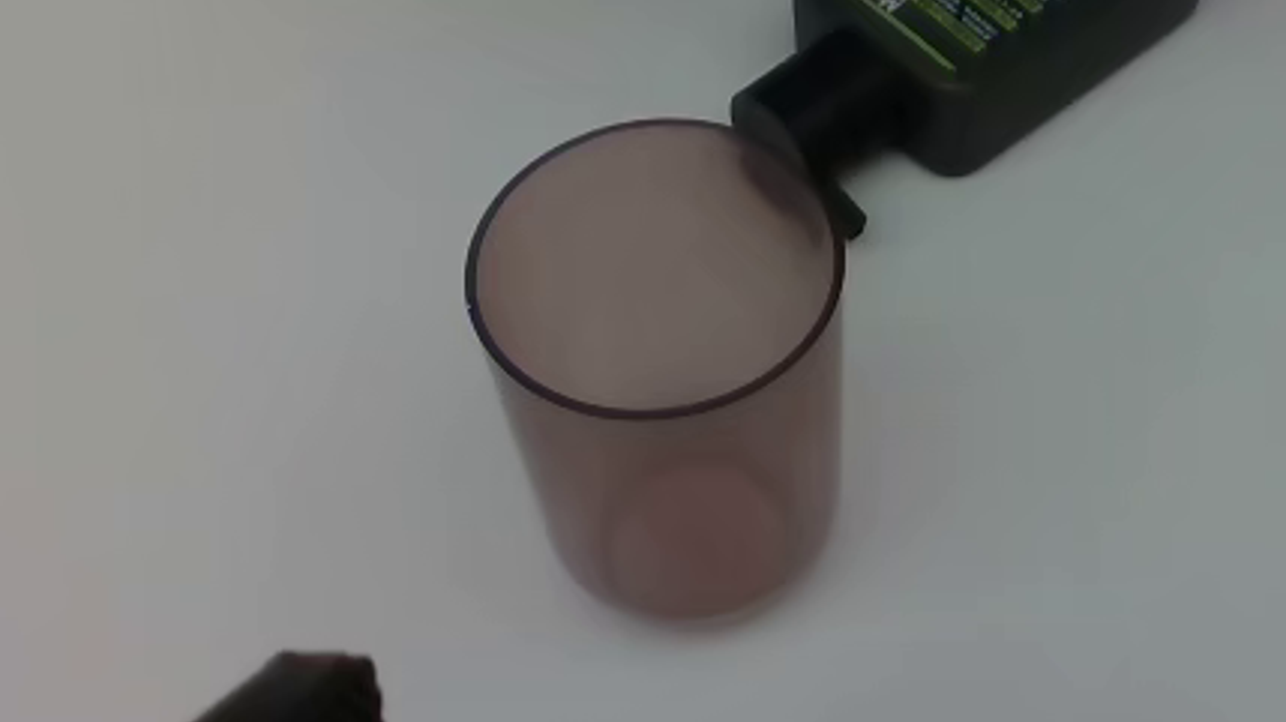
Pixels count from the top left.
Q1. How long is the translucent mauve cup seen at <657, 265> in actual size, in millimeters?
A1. 106 mm.

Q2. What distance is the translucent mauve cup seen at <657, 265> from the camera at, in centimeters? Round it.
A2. 38 cm.

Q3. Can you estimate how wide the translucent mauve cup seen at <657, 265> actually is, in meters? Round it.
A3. 0.06 m.

